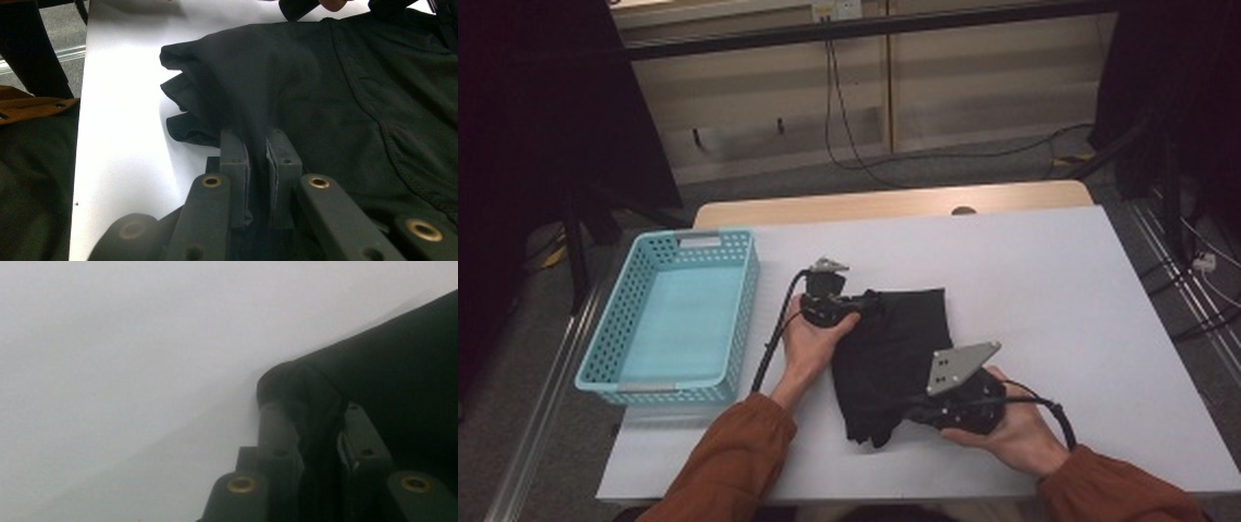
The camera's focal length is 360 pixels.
how about the spot at (238, 286), is it farther than 3 inches from the camera
Format: JSON
=> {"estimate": true}
How far away does the spot at (28, 427) sit from the point where this was shot, in inches? Format: JSON
=> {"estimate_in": 4.2}
Estimate the distance between the camera and the spot at (170, 365). (Unit: inches) Format: JSON
=> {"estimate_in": 5.0}
Going by depth from the camera, is the spot at (229, 378) the nearer one relative to the spot at (41, 511)? Format: JSON
=> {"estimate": false}
How far does the spot at (123, 299) lie from the point of view of this shot, in inches? Format: JSON
=> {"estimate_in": 5.5}
Give me the range from the camera to the spot at (387, 463). (Unit: inches) Format: JSON
=> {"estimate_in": 2.8}
